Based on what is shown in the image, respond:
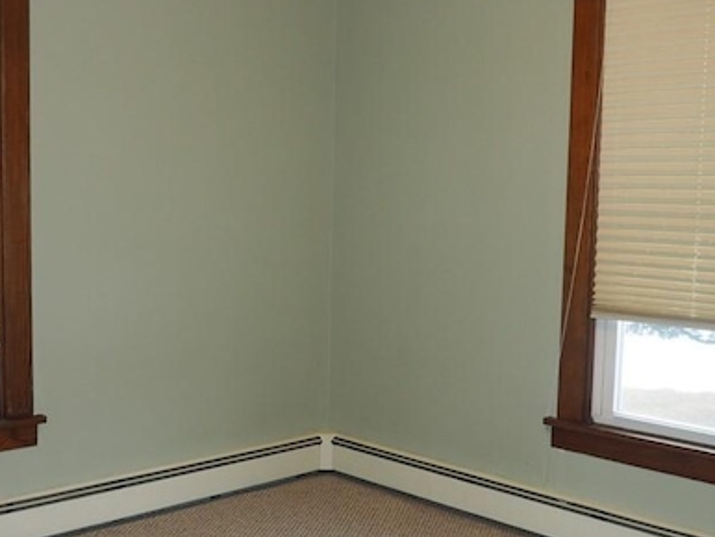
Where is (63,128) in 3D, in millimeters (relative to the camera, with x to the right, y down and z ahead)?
(-1095, -522, 3650)

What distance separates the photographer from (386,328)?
4.48 metres

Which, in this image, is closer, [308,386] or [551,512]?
[551,512]

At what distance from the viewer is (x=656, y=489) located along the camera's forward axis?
3610 millimetres

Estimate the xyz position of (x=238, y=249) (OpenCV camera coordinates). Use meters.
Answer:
(-0.52, -0.08, 4.29)

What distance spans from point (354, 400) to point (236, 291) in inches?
31.5

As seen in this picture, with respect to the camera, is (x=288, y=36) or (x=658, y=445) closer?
(x=658, y=445)

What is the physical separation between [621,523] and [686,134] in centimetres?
142

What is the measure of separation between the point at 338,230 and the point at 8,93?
5.61 feet

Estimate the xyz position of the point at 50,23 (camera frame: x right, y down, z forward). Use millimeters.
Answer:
(-1121, -898, 3585)

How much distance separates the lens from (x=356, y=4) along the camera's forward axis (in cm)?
451

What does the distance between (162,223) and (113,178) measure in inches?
11.2

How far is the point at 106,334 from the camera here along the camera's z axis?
12.6 ft

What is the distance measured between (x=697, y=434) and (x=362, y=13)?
7.54 ft

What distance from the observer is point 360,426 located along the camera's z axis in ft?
15.1

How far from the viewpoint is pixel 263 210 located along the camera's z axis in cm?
438

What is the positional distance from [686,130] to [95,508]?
2.60m

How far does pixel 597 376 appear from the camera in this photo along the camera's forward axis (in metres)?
3.81

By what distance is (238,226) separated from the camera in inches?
169

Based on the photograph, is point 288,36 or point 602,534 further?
point 288,36

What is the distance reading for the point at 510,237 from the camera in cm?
401
